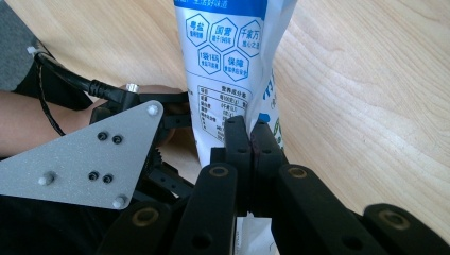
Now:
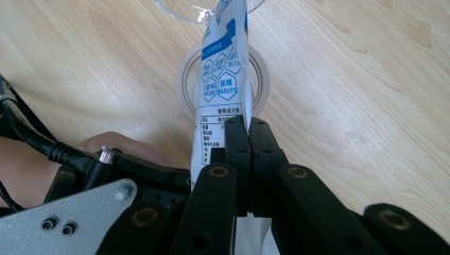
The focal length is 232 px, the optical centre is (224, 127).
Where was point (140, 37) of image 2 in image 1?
out of view
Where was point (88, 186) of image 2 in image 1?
moved
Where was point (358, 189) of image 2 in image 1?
[390, 128]
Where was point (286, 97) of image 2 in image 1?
[309, 34]
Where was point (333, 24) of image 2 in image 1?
out of view
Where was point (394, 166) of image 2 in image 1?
[431, 102]
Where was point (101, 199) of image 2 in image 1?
moved
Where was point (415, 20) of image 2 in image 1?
out of view
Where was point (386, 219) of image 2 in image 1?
on the gripper
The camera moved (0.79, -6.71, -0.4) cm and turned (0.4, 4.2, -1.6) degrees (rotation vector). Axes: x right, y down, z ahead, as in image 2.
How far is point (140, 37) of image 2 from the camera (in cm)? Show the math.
Match in image 1: out of view, so can't triangulate
Depth by eye ≈ 28.4 cm
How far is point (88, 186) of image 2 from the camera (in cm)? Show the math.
Match in image 1: it moved, so can't triangulate
Depth by eye ≈ 13.0 cm
